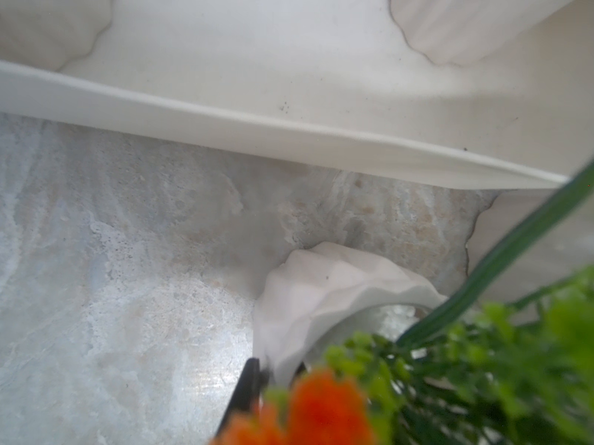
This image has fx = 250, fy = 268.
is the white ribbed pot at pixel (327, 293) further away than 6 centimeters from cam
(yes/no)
Yes.
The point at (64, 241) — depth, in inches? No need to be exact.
5 inches.
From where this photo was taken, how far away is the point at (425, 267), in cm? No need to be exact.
18 centimeters.
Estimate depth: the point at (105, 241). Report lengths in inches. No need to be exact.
5 inches.
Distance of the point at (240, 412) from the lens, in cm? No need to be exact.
6 centimeters.
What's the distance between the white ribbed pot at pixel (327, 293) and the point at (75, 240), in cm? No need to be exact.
14 centimeters.
